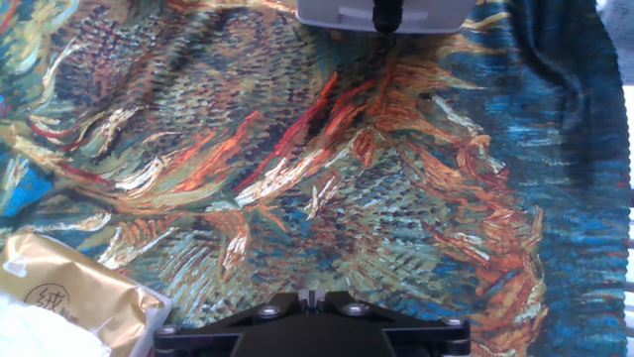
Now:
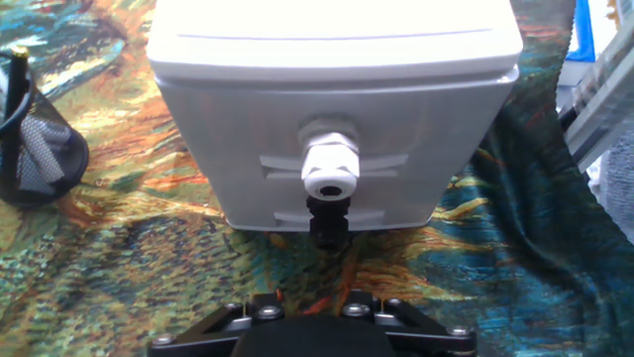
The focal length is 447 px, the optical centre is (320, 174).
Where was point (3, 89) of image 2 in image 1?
out of view
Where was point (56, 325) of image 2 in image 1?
[170, 82]
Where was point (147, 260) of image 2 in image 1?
[234, 41]
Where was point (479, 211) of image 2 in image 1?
[502, 23]
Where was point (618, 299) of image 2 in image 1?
[594, 93]
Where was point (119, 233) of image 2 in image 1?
[212, 17]
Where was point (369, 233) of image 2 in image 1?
[410, 35]
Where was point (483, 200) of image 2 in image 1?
[507, 14]
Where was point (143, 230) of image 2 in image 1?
[229, 17]
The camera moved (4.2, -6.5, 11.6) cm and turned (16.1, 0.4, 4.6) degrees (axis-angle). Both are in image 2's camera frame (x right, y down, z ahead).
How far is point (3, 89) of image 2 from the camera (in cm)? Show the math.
In image 1: out of view, so can't triangulate
Depth ≈ 33.0 cm
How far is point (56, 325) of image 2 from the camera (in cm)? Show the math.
In image 1: (170, 82)
Lens distortion: small
With the camera's turn undone = (170, 82) rotated by (-16.1, -0.4, -4.6) degrees = (167, 221)
Disparity in x = 167 − 56 = 111 px
Pixels from centre = 167 − 320 = -153 px
Depth = (focal length × move right − pixels from centre × move ahead) ÷ disparity = (447 × 4.2 − (-153) × 11.6) ÷ 111 = (1877.4 − (-1774.8)) ÷ 111 = 3652.2 ÷ 111 = 32.9 cm
